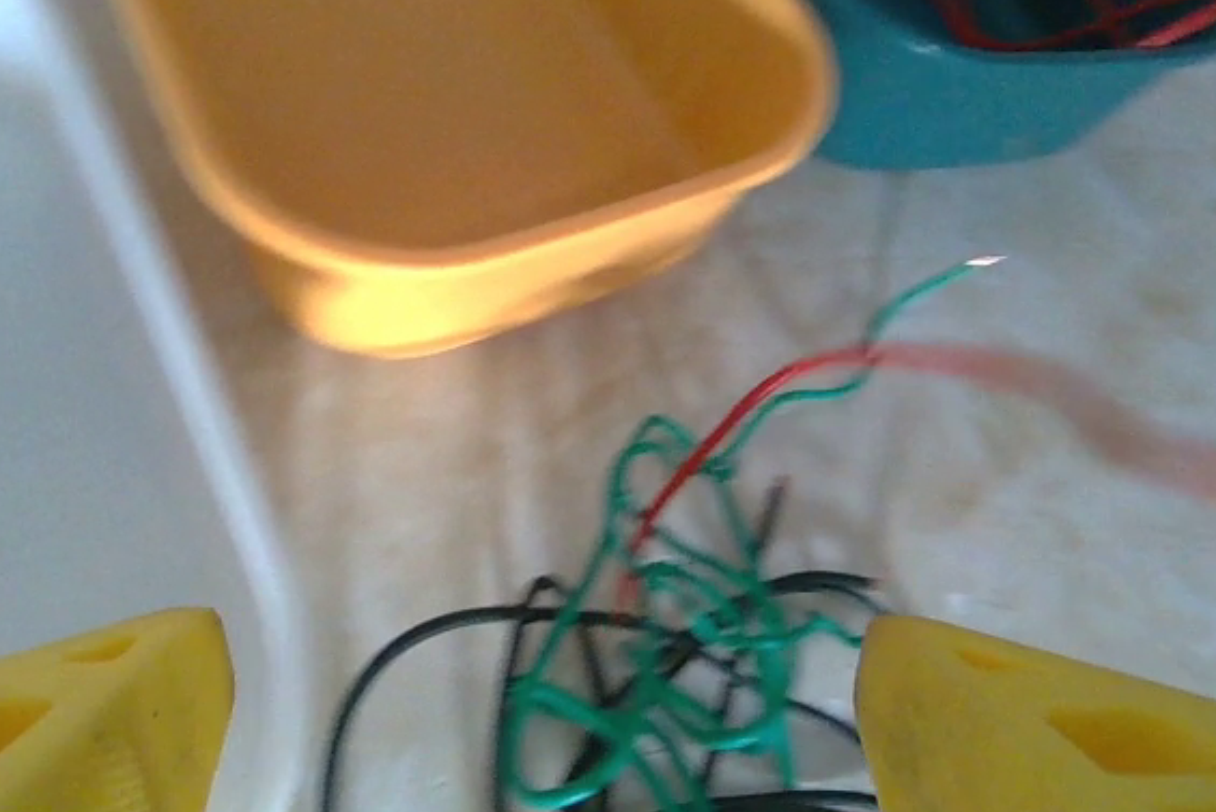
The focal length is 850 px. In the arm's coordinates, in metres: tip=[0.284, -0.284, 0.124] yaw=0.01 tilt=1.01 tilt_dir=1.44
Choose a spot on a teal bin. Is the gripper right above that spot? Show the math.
Teal bin: at (960, 115)
Going straight down, the gripper lands at: (430, 752)
Gap right in the picture ≈ 0.145 m
Gap up in the picture ≈ 0.179 m
Picture right, in the arm's axes = (cos(yaw), sin(yaw)) = (cos(0.01), sin(0.01)) = (1.000, 0.010)
Picture up, in the arm's axes = (-sin(yaw), cos(yaw)) = (-0.010, 1.000)
Move = gap right · picture right + gap up · picture up = 0.145 · (1.000, 0.010) + 0.179 · (-0.010, 1.000) = (0.143, 0.180) m
Target = tip + move = (0.284, -0.284) + (0.143, 0.180) = (0.427, -0.104) m
Distance to move = √(0.143² + 0.180²) = 0.230 m
Lined up (within 0.02 m)? 0.230 ≥ 0.02, so no
